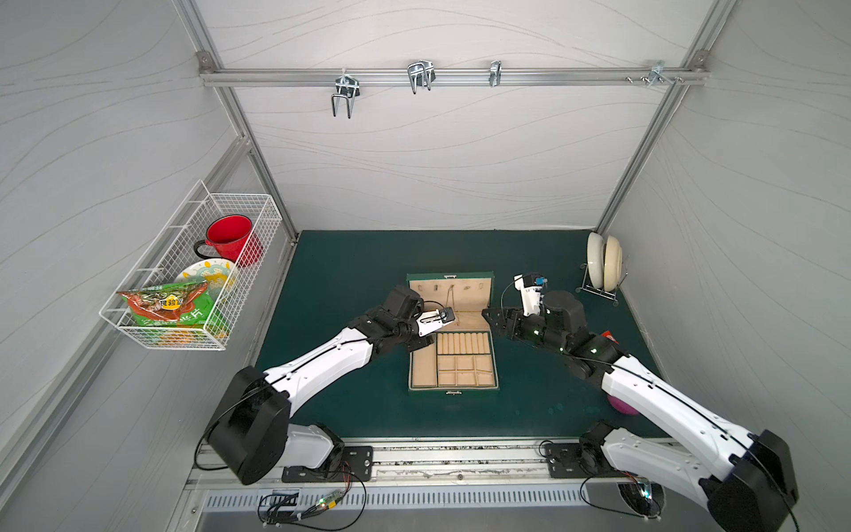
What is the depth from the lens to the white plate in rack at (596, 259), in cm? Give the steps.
Edge pixels: (596, 231), (596, 287)
Physical size ≈ 17.4 cm
Size in the image = 287 − 231 = 56 px
Focal length ≈ 320 px
Distance from the camera = focal length × physical size ÷ size in the image = 320 × 17.4 ÷ 56 = 99.4 cm
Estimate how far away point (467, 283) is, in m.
0.87
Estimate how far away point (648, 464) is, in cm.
55.5
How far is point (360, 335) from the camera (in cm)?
58.6
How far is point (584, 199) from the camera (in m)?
1.17
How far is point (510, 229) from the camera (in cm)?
127.4
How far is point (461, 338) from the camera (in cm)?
90.3
